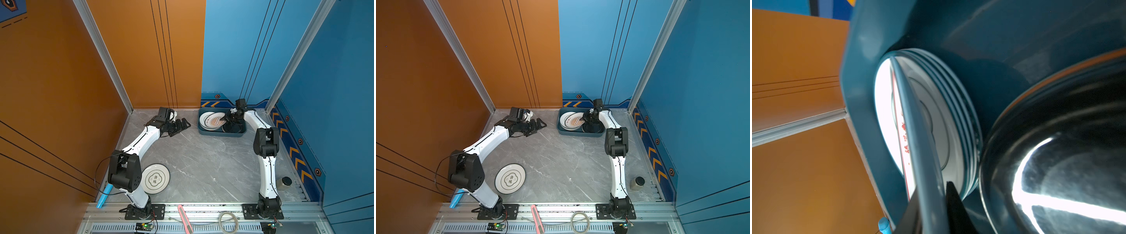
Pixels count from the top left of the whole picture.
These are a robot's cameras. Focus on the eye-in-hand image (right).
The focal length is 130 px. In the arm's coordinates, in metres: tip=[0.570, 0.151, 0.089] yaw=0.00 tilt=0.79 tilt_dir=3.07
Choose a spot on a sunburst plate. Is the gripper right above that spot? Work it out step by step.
Sunburst plate: pixel (914, 125)
Spot straight below the gripper: (955, 166)
Error right in the image ≈ -0.010 m
Error up in the image ≈ 0.047 m
Image right, in the arm's axes = (cos(yaw), sin(yaw)) = (cos(0.00), sin(0.00)) = (1.000, 0.000)
Image up, in the arm's axes = (-sin(yaw), cos(yaw)) = (0.000, 1.000)
Move = error right × image right + error up × image up = -0.010 × (1.000, 0.000) + 0.047 × (0.000, 1.000) = (-0.010, 0.047) m
Target = tip + move = (0.570, 0.151) + (-0.010, 0.047) = (0.560, 0.198) m
Distance to move = √((-0.010)² + 0.047²) = 0.048 m
Lined up (within 0.02 m)? 0.048 ≥ 0.02, so no
